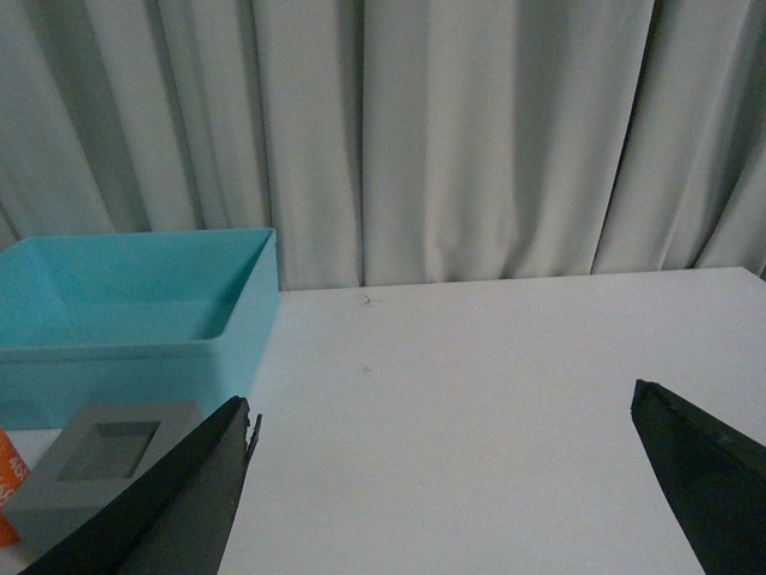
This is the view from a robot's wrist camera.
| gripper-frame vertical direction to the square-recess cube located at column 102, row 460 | down |
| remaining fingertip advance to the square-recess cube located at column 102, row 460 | 157 mm |
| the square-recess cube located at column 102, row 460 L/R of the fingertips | left |
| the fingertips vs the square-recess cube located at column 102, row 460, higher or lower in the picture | higher |
